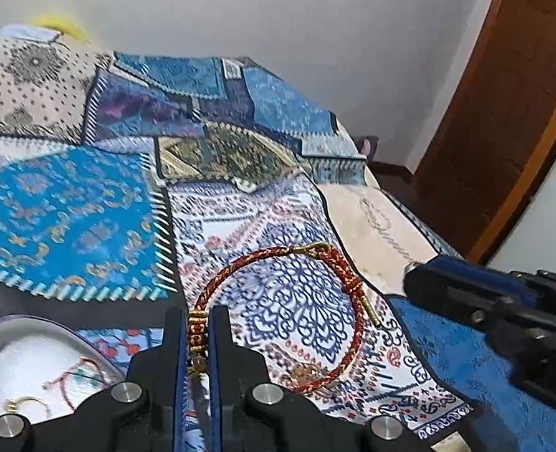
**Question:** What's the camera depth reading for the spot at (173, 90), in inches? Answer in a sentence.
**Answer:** The spot at (173, 90) lies at roughly 28.6 inches from the camera.

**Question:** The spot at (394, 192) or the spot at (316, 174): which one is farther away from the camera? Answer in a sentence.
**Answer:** Between the spot at (316, 174) and the spot at (394, 192), the one that lies farther from the camera is the spot at (394, 192).

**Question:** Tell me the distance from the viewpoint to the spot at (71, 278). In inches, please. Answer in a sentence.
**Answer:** The spot at (71, 278) lies at roughly 10.1 inches from the camera.

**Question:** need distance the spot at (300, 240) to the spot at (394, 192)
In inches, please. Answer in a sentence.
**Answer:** The segment joining the spot at (300, 240) and the spot at (394, 192) has a length of 79.8 inches.

